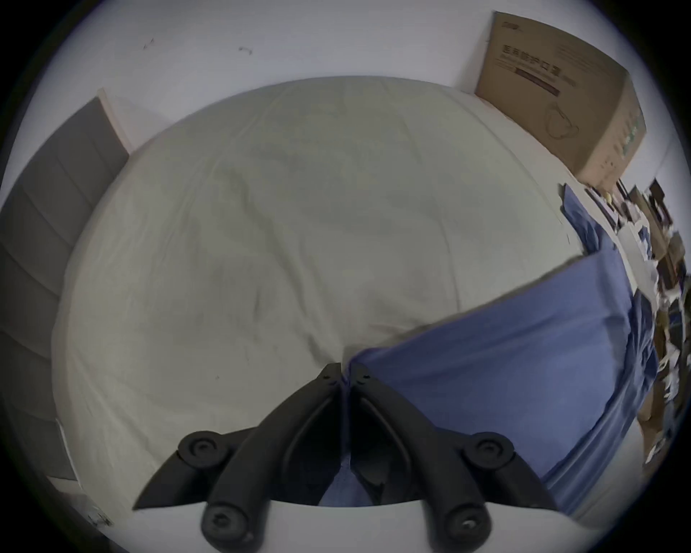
Q: Out of the spot at pixel column 316, row 113 and the spot at pixel column 328, row 408, which one is the farther away?
A: It's the spot at pixel column 316, row 113.
Q: What's the camera depth reading for the spot at pixel column 331, row 408?
A: Maybe 7.6 cm.
Q: So which is further, the spot at pixel column 268, row 257 or the spot at pixel column 240, row 174?
A: the spot at pixel column 240, row 174
Q: How far back from the lens is the spot at pixel column 511, row 202?
A: It's roughly 18.4 cm from the lens.
Q: What depth would a depth sensor at the camera report for the spot at pixel column 487, row 220?
A: It's 16.8 cm away.
Q: Tell me how far it is between the spot at pixel column 487, row 220 and the spot at pixel column 240, row 174.
A: Roughly 27.5 cm.
Q: If I drew a straight line from the spot at pixel column 268, row 257 to the spot at pixel column 328, row 408, how long would it be?
A: Roughly 11.5 cm in a straight line.
Q: How far is the spot at pixel column 316, row 113 from the spot at pixel column 511, row 202?
A: I'd say 33.2 cm.
